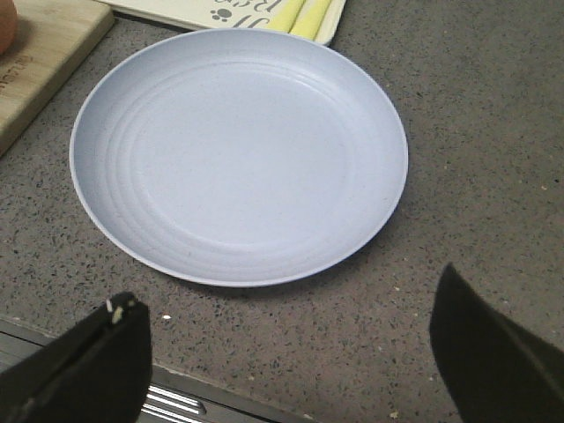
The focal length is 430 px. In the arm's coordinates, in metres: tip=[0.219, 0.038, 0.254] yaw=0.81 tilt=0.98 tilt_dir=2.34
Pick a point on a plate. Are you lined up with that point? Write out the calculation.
Plate: pixel (238, 159)
Going straight down, the gripper lands at: (273, 417)
Error right in the picture ≈ -0.026 m
Error up in the picture ≈ 0.170 m
Picture right, in the arm's axes = (cos(yaw), sin(yaw)) = (cos(0.81), sin(0.81)) = (0.689, 0.724)
Picture up, in the arm's axes = (-sin(yaw), cos(yaw)) = (-0.724, 0.689)
Move = error right * picture right + error up * picture up = -0.026 * (0.689, 0.724) + 0.170 * (-0.724, 0.689) = (-0.141, 0.098) m
New position = tip + move = (0.219, 0.038) + (-0.141, 0.098) = (0.078, 0.136) m
Distance to move = sqrt((-0.141)^2 + 0.098^2) = 0.172 m
Lined up (within 0.02 m)? 0.172 >= 0.02, so no
